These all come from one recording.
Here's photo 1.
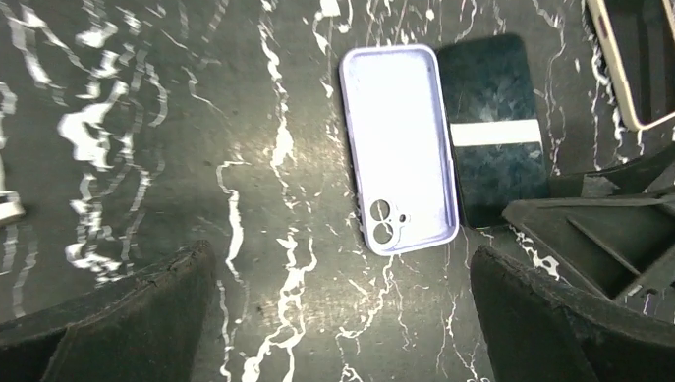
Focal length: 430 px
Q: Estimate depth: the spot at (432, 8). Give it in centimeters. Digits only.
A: 32.9
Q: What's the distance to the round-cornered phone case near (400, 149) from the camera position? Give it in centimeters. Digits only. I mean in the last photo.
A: 32.0
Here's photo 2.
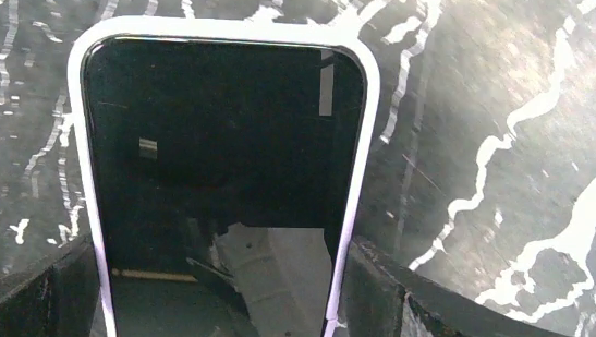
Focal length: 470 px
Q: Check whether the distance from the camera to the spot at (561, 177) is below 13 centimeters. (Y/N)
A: N
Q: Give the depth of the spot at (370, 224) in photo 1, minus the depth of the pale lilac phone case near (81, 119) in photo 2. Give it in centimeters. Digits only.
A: 20.4
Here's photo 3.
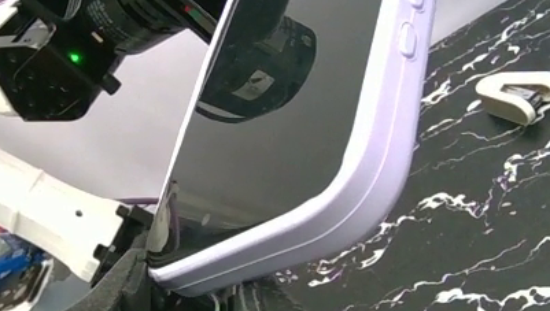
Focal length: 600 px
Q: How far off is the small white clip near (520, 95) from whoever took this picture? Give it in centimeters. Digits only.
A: 54.4
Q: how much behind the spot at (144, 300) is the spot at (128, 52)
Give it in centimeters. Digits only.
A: 21.1
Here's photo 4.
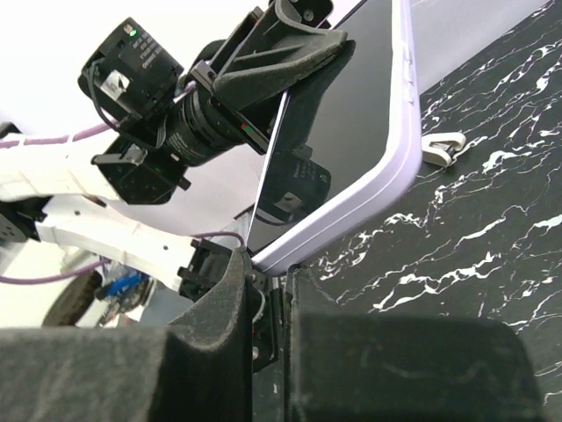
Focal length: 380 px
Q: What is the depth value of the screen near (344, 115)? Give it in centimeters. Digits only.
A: 13.3
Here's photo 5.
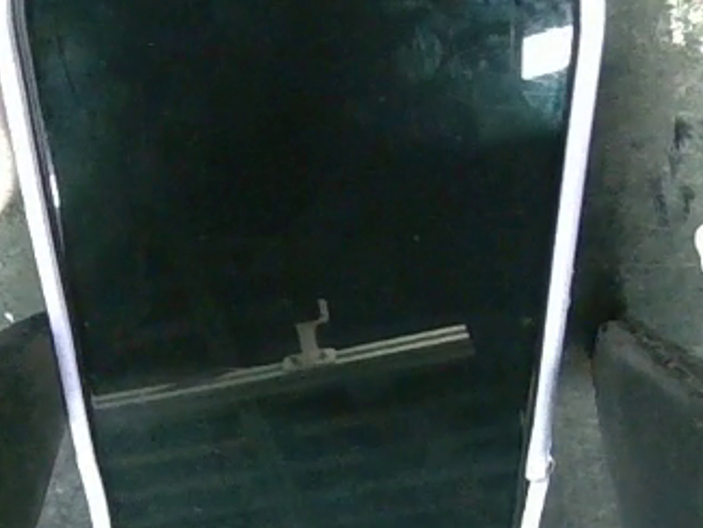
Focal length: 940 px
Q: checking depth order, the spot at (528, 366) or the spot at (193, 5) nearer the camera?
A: spot at (193, 5)
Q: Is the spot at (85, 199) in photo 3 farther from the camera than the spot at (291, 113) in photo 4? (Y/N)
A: Y
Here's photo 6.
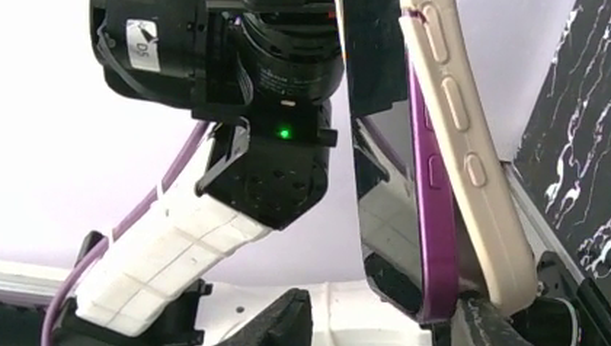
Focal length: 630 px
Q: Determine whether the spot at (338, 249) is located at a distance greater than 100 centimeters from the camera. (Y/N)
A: N
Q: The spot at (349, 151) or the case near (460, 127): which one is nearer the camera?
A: case near (460, 127)
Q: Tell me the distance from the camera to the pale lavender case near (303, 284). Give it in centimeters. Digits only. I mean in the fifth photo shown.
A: 13.4
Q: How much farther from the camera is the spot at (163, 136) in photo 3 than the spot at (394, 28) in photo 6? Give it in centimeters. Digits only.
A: 66.2
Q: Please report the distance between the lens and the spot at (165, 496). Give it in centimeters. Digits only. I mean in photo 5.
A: 15.6
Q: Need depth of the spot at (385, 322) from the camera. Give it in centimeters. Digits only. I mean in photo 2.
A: 10.3
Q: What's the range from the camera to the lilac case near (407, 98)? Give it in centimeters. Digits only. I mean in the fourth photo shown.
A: 10.8
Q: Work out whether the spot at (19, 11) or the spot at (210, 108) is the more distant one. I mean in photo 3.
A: spot at (19, 11)
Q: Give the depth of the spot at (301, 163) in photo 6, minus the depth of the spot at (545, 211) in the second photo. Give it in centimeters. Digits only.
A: 18.3
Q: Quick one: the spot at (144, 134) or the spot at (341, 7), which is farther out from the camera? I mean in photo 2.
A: spot at (341, 7)
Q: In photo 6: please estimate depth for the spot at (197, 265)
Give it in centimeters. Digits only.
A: 44.3
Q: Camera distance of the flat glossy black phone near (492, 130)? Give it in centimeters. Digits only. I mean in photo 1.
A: 33.6
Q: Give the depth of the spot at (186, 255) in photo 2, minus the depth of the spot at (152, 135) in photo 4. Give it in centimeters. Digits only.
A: -19.2
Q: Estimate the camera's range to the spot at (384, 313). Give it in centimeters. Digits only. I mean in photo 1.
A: 32.2
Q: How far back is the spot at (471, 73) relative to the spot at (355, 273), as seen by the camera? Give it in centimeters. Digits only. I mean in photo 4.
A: 11.0
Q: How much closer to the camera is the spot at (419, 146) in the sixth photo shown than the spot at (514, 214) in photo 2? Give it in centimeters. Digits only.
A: 4.5
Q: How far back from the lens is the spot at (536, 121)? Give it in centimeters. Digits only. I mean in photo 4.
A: 46.8
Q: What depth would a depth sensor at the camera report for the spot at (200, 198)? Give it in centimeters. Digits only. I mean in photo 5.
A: 12.8
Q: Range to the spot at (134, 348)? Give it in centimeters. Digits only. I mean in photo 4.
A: 3.3
